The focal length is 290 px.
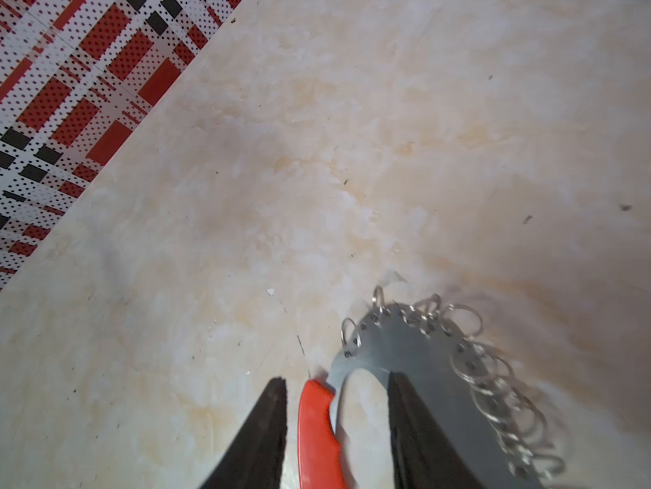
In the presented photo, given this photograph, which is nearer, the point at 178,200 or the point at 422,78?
the point at 422,78

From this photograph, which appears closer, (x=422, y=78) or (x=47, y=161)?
(x=422, y=78)

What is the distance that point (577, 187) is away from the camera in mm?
167

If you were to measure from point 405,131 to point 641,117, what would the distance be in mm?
141

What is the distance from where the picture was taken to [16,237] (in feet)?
1.447

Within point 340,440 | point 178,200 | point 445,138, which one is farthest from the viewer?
point 178,200

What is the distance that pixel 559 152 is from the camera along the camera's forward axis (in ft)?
0.578

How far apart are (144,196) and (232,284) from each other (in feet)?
0.591

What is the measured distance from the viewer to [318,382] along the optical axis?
0.637ft

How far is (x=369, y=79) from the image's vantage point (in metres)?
0.257

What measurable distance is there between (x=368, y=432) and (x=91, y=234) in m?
0.380

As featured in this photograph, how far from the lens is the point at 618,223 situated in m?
0.154

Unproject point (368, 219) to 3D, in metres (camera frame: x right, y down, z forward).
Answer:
(0.033, -0.018, 0.217)

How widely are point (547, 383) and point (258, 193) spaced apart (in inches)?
9.56

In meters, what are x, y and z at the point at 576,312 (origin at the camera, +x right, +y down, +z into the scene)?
(0.135, 0.034, 0.151)

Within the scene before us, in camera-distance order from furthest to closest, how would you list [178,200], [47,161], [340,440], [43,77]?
[47,161]
[43,77]
[178,200]
[340,440]

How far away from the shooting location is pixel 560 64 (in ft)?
0.627

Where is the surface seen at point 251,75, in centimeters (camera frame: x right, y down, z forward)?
(-8.4, -18.2, 32.9)

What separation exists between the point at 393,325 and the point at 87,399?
0.292 metres

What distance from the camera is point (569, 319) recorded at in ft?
0.498

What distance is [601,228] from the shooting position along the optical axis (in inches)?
6.17

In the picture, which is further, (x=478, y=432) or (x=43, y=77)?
(x=43, y=77)
